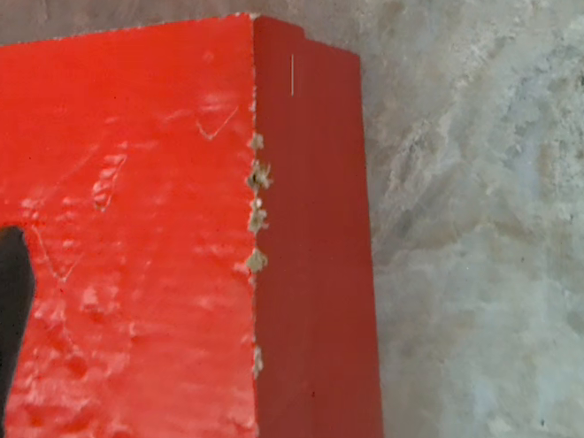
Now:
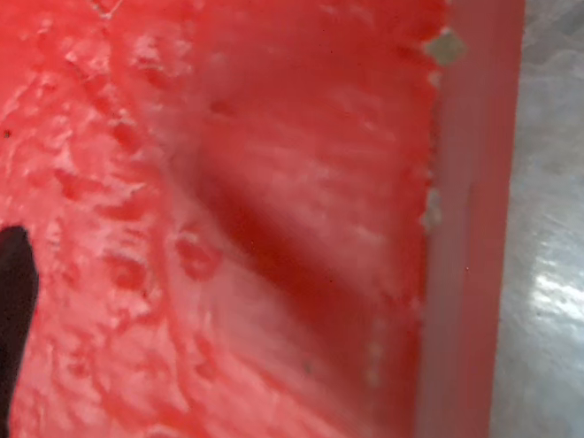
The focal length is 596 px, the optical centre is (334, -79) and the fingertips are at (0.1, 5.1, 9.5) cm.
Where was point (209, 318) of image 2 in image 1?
out of view
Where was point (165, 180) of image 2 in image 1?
[104, 391]
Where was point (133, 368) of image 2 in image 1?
out of view
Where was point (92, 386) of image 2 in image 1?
out of view
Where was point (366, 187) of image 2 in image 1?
[225, 360]
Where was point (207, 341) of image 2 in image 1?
out of view
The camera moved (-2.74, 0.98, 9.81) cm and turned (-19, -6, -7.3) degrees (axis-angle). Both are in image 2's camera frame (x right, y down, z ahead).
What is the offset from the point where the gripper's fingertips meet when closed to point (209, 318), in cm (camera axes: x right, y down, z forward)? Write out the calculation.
In image 1: out of view, so can't triangulate
Depth ≈ 10.7 cm
Right of the camera ≈ -2.2 cm
Down from the camera ≈ 6.6 cm
Offset = (right, down, depth) - fingertips = (-2.2, 6.6, 10.7) - (0.1, 5.1, 9.5) = (-2.3, 1.5, 1.2) cm
Between the fingers? no
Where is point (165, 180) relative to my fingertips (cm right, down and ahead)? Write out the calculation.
In image 1: (104, 391)
Lens distortion: small, but non-square pixels can throw off triangulation
Depth ≈ 11.2 cm
Right of the camera ≈ -3.2 cm
Down from the camera ≈ 4.5 cm
Offset = (right, down, depth) - fingertips = (-3.2, 4.5, 11.2) - (0.1, 5.1, 9.5) = (-3.3, -0.6, 1.7) cm
Between the fingers? no
